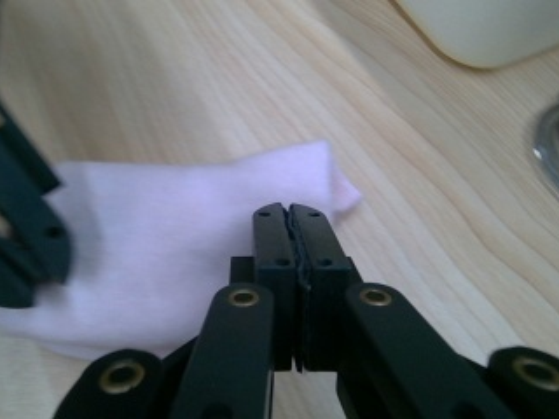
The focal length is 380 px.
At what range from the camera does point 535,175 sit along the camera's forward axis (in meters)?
0.165

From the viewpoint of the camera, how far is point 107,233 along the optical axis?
3.97 inches

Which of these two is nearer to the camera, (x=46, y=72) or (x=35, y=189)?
(x=35, y=189)

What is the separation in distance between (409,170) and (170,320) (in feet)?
0.356

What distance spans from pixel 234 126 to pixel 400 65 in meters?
0.087

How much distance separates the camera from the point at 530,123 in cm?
17.8

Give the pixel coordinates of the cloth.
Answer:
(173,236)

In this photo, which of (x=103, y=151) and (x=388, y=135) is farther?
(x=388, y=135)

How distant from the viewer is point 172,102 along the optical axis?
0.146m

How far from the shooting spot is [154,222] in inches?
4.02

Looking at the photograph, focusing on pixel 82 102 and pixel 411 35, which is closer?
pixel 82 102

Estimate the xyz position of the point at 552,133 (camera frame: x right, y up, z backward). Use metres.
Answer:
(0.118, 0.033, -0.172)

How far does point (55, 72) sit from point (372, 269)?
141mm

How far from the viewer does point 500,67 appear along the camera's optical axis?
7.52 inches

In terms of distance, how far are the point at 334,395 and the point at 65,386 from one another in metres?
0.076

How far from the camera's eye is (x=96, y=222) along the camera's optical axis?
0.102 metres

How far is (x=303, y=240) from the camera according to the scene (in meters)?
0.076

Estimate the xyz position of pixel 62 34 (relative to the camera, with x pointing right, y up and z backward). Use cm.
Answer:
(-9.0, 7.3, -15.0)
